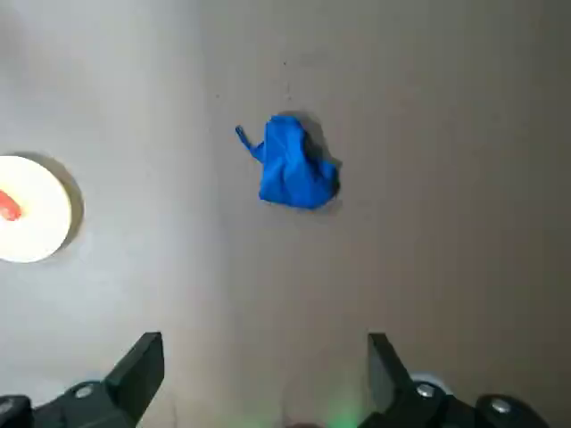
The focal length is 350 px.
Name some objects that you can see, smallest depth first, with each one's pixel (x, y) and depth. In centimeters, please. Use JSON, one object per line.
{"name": "blue cloth pouch", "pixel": [291, 177], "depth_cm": 55.0}
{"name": "red object", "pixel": [10, 209], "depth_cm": 57.9}
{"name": "white round plate", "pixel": [43, 226], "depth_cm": 59.6}

